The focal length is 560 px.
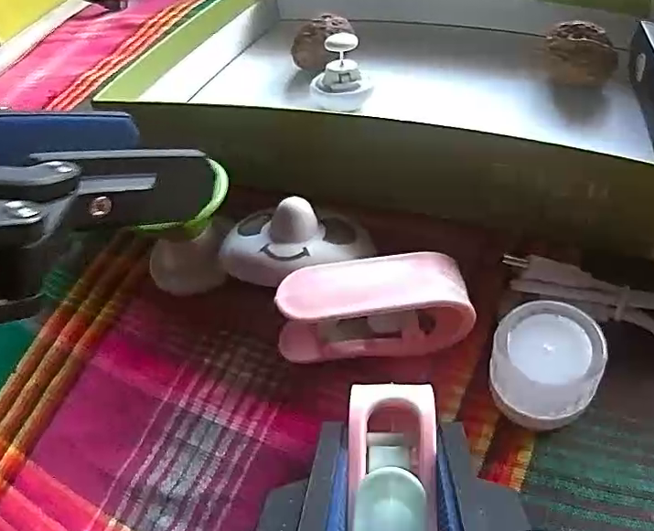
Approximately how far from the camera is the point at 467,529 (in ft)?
0.26

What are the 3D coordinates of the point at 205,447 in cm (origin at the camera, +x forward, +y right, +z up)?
(13.7, -3.2, -4.6)

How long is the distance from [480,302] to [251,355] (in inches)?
2.57

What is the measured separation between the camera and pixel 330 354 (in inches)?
5.51

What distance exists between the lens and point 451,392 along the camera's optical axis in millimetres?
136

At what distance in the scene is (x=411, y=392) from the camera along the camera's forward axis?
0.11 metres

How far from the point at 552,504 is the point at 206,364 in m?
0.10

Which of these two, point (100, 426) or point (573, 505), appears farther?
point (100, 426)

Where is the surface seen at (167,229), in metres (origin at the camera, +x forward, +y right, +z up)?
(0.158, -0.046, 0.011)

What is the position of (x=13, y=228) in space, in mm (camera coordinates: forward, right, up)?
(83, -52, 7)

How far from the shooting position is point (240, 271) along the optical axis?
153mm

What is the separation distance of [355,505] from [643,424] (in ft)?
0.24

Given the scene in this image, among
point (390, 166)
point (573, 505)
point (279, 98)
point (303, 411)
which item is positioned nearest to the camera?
point (573, 505)

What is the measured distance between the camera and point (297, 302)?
133mm

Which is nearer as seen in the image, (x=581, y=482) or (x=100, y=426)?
(x=581, y=482)

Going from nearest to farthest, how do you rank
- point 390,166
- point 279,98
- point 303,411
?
point 303,411 < point 390,166 < point 279,98

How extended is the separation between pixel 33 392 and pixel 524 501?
14.7 centimetres

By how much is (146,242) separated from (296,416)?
93 mm

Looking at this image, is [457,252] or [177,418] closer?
[177,418]

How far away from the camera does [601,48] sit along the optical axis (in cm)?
19.6

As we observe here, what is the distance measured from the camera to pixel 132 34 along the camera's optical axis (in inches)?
13.75

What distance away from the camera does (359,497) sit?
102 millimetres

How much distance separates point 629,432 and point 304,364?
3.39 inches
